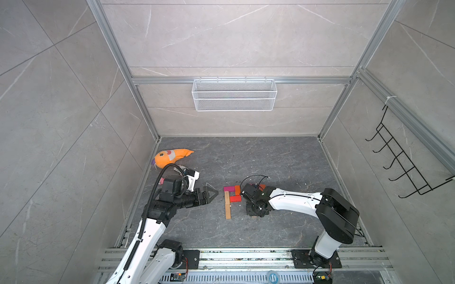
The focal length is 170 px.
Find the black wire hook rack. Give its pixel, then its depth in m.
(389, 140), 0.737 m
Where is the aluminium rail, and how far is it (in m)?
(211, 259), 0.762 m
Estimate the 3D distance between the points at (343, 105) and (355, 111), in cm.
10.9
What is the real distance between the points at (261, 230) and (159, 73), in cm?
96.4
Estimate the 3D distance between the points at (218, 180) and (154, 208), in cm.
51.0
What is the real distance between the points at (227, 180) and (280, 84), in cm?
62.8
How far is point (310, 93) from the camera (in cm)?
101.9
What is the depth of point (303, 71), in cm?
91.6
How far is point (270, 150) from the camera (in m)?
1.150
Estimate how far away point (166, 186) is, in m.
0.569
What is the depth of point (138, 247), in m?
0.446
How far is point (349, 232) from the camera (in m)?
0.451
